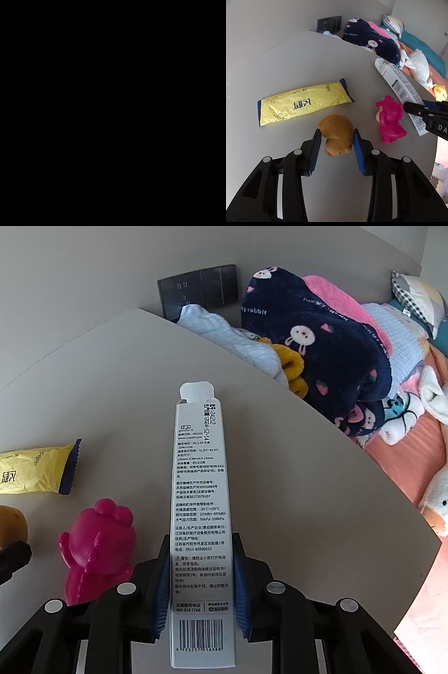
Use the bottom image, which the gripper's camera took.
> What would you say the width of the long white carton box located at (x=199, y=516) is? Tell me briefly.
2.6 centimetres
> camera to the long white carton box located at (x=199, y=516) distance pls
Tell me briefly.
Close to 10.7 centimetres.
